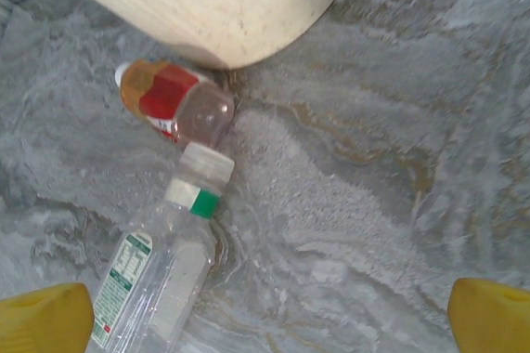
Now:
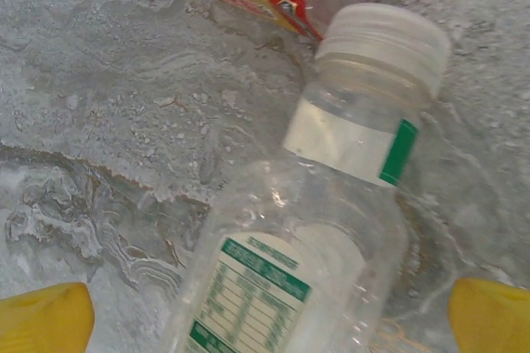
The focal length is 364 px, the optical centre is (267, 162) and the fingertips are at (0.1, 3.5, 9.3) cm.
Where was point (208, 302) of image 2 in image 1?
[117, 259]
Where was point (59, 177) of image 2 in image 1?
[69, 217]
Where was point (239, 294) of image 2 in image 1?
[128, 255]
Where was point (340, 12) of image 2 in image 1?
[188, 145]
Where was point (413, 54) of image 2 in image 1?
[211, 166]
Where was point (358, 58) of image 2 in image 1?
[191, 165]
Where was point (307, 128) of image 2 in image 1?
[173, 191]
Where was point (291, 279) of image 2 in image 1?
[146, 247]
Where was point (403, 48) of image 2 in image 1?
[206, 163]
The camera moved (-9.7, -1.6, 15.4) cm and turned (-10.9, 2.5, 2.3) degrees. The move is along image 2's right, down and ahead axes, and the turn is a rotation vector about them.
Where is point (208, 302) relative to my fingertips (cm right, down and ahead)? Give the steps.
In image 1: (117, 259)
Lens distortion: small
Without the rotation = (117, 259) rotated by (10.9, -2.5, -2.3) degrees = (106, 195)
Parallax in y = 195 - 302 = -107 px
Pixels from centre = 195 - 162 = 33 px
Depth = (focal length * move down - pixels from centre * move ahead) / parallax = (364 * (-1.6) - 33 * 15.4) / (-107) = (-582.4 - 508.2) / (-107) = -1090.6 / (-107) = 10.2 cm
Right of the camera = (x - centre x) * depth / focal length = (208 - 267) * 10.2 / 364 = -1.7 cm
Down from the camera = (y - centre y) * depth / focal length = (302 - 162) * 10.2 / 364 = 3.9 cm
Offset = (right, down, depth) - fingertips = (-1.7, 3.9, 10.2) - (0.1, 3.5, 9.3) = (-1.8, 0.4, 0.9) cm
Between the fingers? maybe
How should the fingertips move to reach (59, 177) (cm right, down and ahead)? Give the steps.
In image 1: (69, 217)
Lens distortion: small
Without the rotation = (69, 217) rotated by (10.9, -2.5, -2.3) degrees = (52, 156)
Parallax in y = 156 - 177 = -21 px
Pixels from centre = 156 - 162 = -6 px
Depth = (focal length * move down - pixels from centre * move ahead) / parallax = (364 * (-1.6) - (-6) * 15.4) / (-21) = (-582.4 - (-92.4)) / (-21) = -490 / (-21) = 23.3 cm
Right of the camera = (x - centre x) * depth / focal length = (59 - 267) * 23.3 / 364 = -13.3 cm
Down from the camera = (y - centre y) * depth / focal length = (177 - 162) * 23.3 / 364 = 1.0 cm
Offset = (right, down, depth) - fingertips = (-13.3, 1.0, 23.3) - (0.1, 3.5, 9.3) = (-13.4, -2.5, 14.0) cm
Between the fingers? no
